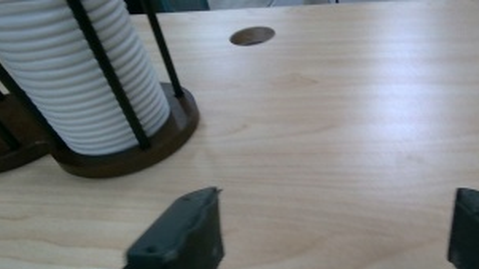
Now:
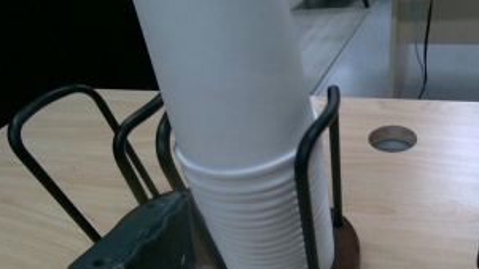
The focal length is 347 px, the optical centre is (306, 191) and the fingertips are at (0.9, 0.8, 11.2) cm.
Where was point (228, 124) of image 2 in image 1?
out of view
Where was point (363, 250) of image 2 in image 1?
[203, 116]
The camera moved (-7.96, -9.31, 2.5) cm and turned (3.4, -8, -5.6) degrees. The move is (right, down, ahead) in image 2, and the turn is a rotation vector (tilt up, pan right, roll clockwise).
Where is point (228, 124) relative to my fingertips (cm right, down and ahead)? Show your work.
In image 1: out of view, so can't triangulate
Estimated depth ≈ 15.2 cm
Right of the camera = (x − centre x) × depth ÷ focal length = (228 − 306) × 15.2 ÷ 347 = -3.4 cm
Down from the camera = (y − centre y) × depth ÷ focal length = (124 − 191) × 15.2 ÷ 347 = -2.9 cm
From the fingertips = (right, down, depth) − fingertips = (-3.4, -2.9, 15.2) − (0.9, 0.8, 11.2) = (-4.3, -3.7, 4.0) cm
Between the fingers? no
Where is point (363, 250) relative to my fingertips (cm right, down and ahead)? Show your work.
In image 1: (203, 116)
Lens distortion: small
Corrected for the turn = (203, 116) rotated by (-3.4, 8, 5.6) degrees = (261, 132)
Disparity in y = 132 − 250 = -118 px
Pixels from centre = 132 − 191 = -59 px
Depth = (focal length × move down − pixels from centre × move ahead) ÷ disparity = (347 × (-9.31) − (-59) × 2.5) ÷ (-118) = (-3230.57 − (-147.5)) ÷ (-118) = -3083.07 ÷ (-118) = 26.1 cm
Right of the camera = (x − centre x) × depth ÷ focal length = (363 − 306) × 26.1 ÷ 347 = 4.3 cm
Down from the camera = (y − centre y) × depth ÷ focal length = (250 − 191) × 26.1 ÷ 347 = 4.4 cm
From the fingertips = (right, down, depth) − fingertips = (4.3, 4.4, 26.1) − (0.9, 0.8, 11.2) = (3.4, 3.6, 14.9) cm
Between the fingers? no
